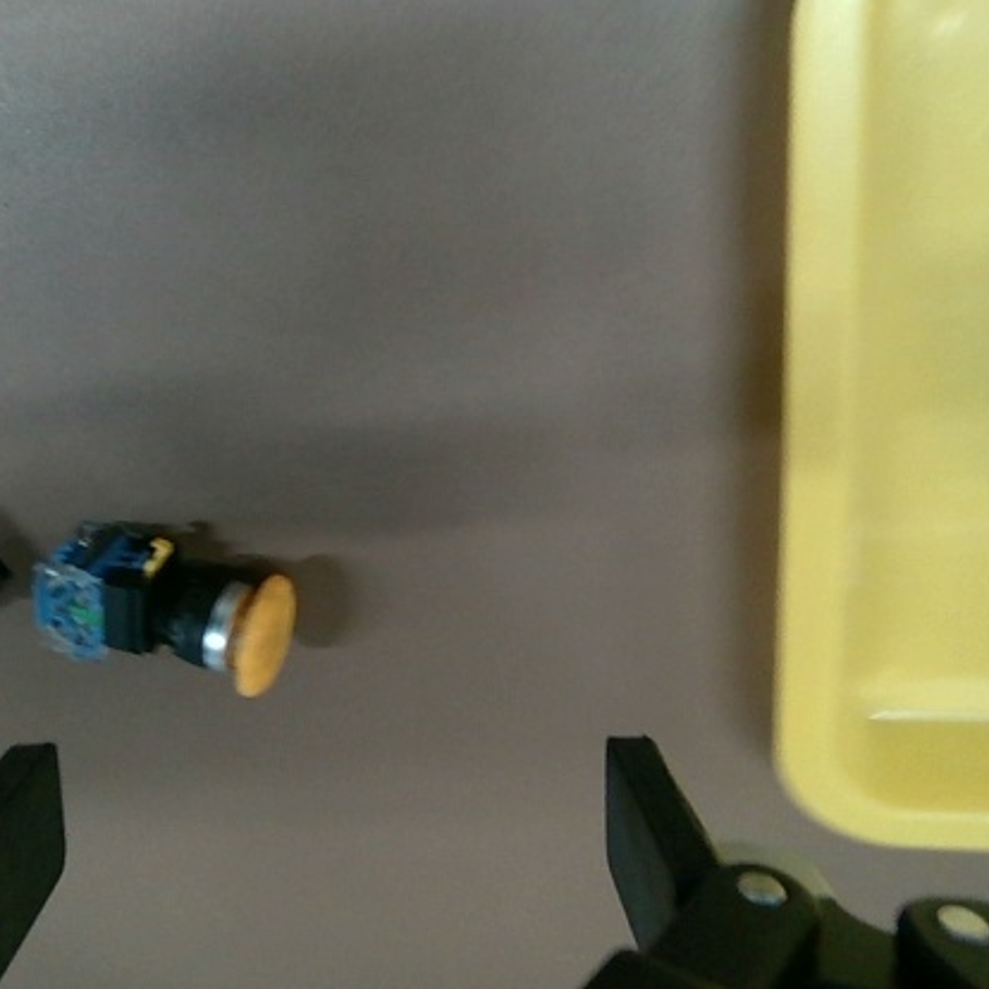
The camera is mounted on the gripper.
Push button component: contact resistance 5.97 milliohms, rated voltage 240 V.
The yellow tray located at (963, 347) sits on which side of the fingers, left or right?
right
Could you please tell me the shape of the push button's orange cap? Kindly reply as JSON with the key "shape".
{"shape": "round"}
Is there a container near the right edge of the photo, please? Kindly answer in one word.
Yes
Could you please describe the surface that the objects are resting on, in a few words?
A plain, smooth grey surface
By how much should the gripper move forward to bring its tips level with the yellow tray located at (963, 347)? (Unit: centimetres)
7.6
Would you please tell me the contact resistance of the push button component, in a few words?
5.97 milliohms
